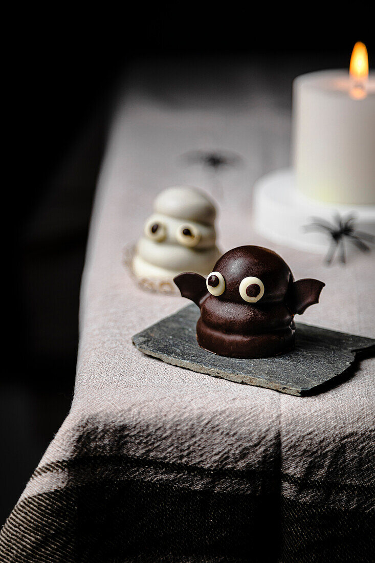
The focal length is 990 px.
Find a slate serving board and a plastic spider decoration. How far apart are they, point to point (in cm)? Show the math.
Slate serving board: at (268, 371), depth ≈ 44.3 cm
Plastic spider decoration: at (212, 158), depth ≈ 75.6 cm
Offset across the image ≈ 13.5 cm
Depth offset = 75.6 - 44.3 = 31.3 cm
Total distance = sqrt(offset across the image^2 + depth offset^2) = sqrt(13.5^2 + 31.3^2) = 34.1 cm
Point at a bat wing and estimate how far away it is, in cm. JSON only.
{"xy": [304, 294], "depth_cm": 45.5}
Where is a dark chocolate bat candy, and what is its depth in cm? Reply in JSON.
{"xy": [249, 303], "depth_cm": 45.0}
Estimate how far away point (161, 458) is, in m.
0.432
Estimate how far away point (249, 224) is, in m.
0.665
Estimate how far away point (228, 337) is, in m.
0.453
